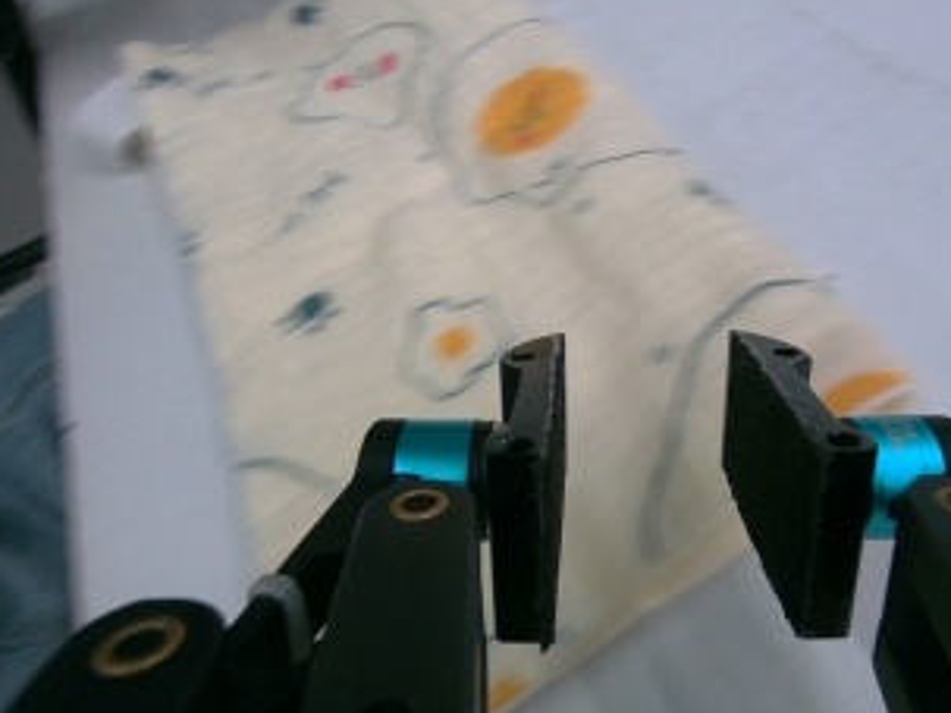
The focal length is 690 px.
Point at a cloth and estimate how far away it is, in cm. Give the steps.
Pixel: (440, 202)
Edges: (242, 482), (636, 108)
Span in pixels = √((636 - 242)² + (482 - 108)²) = 543 px
Real span ≈ 15.8 cm
Distance = focal length × real span / span in pixels = 690 × 15.8 / 543 = 20.1 cm
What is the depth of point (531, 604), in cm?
7.5
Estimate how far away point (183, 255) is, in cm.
22.9
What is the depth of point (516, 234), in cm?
19.9
